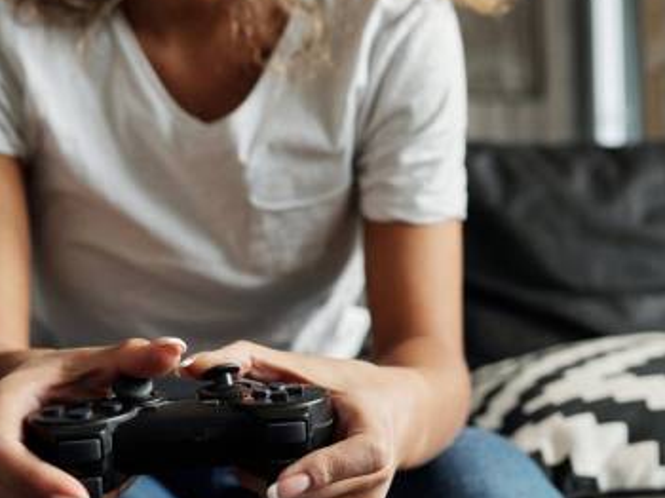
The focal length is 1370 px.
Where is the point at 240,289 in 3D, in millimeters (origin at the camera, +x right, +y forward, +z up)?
(-79, 1175, -35)

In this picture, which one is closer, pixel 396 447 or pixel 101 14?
pixel 396 447

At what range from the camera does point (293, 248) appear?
1182 mm

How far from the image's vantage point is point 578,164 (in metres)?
1.71

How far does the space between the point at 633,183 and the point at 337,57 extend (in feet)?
2.07

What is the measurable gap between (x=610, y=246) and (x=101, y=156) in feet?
2.37

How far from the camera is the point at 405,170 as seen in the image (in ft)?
3.70

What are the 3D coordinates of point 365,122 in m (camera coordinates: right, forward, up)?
(0.03, 1.18, 0.11)

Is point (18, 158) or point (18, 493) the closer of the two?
point (18, 493)

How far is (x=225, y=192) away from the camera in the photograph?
1.18 m

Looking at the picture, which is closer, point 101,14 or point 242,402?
point 242,402

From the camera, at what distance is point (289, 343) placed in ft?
3.97

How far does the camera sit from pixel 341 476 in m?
0.76

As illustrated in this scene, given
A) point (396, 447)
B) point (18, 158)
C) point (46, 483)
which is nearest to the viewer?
point (46, 483)

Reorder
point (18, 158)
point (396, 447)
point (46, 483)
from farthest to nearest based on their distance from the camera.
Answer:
point (18, 158) → point (396, 447) → point (46, 483)

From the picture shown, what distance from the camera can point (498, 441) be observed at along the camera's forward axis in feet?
3.38

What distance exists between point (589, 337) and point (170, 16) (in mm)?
660

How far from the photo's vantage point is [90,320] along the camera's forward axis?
1.21m

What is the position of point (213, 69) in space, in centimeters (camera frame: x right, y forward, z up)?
(-11, 122, 16)

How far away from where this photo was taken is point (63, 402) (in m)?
0.81

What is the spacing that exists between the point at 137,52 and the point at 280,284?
24 cm

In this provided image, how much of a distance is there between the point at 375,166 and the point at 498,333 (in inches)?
20.2

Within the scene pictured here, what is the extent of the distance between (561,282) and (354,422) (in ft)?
2.88
